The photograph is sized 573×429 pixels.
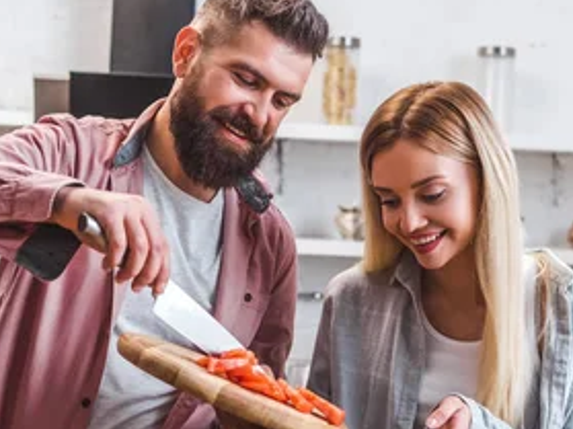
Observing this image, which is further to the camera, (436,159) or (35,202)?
(436,159)

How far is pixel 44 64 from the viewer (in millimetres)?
4892

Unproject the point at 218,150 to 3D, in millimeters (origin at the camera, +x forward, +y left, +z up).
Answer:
(2488, 116, 109)

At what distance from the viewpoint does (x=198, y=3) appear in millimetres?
4902

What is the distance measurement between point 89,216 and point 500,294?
0.79m

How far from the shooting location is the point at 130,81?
4.26 metres

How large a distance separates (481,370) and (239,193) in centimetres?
55

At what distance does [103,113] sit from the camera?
4.28 meters

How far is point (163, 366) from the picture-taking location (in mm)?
2161

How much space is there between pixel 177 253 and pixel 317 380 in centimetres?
37

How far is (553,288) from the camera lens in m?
2.57

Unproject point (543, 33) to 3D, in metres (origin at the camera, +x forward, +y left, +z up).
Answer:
(5.05, -0.89, 0.63)

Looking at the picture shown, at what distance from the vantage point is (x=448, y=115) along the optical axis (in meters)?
2.54

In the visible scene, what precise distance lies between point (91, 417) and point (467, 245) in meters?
0.74

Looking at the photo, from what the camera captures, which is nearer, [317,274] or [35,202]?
[35,202]

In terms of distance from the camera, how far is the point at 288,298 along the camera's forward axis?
275cm

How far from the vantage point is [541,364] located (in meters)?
2.52

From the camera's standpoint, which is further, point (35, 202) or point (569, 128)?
point (569, 128)

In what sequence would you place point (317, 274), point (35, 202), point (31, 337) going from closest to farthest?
1. point (35, 202)
2. point (31, 337)
3. point (317, 274)

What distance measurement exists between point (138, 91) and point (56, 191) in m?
2.19

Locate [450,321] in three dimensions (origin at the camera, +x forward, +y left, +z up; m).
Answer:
(2.65, -0.30, -0.19)

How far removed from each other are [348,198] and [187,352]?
109 inches

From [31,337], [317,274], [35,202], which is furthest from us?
[317,274]
